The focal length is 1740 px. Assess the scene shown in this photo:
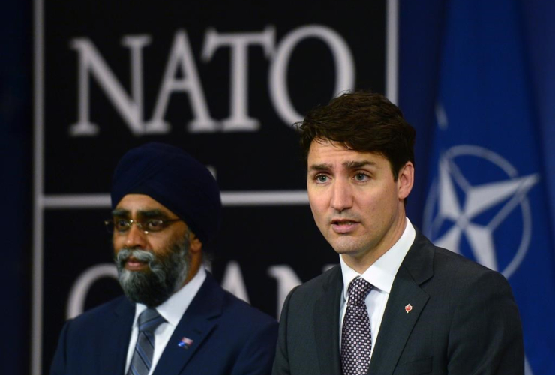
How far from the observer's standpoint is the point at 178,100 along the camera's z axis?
328 inches

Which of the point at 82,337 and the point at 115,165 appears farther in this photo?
the point at 115,165

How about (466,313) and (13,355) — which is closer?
(466,313)

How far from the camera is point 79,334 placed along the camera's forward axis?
643cm

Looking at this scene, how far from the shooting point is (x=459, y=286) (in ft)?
14.7

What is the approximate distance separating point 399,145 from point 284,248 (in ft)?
11.2

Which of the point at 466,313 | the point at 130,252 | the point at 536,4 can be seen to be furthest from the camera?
the point at 536,4

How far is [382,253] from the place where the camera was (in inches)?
188

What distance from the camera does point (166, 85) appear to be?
8359mm

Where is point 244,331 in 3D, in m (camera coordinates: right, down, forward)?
(-0.11, 0.49, 5.93)

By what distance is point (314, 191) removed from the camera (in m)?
4.72

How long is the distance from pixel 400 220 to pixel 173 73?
368 cm

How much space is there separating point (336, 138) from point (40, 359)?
14.1 feet

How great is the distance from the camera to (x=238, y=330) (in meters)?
5.94

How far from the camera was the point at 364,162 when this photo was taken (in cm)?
460

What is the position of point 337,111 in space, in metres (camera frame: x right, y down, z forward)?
(0.16, -0.21, 4.74)

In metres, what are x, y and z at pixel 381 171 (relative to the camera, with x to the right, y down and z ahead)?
(0.28, -0.04, 4.65)

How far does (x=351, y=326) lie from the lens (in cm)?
475

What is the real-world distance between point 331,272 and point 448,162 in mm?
2514

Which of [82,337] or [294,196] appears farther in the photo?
[294,196]

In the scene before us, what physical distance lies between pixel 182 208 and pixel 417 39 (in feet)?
6.58

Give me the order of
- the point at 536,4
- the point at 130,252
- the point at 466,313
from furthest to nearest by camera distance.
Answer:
the point at 536,4 → the point at 130,252 → the point at 466,313

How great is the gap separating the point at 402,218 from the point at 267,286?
3330 mm
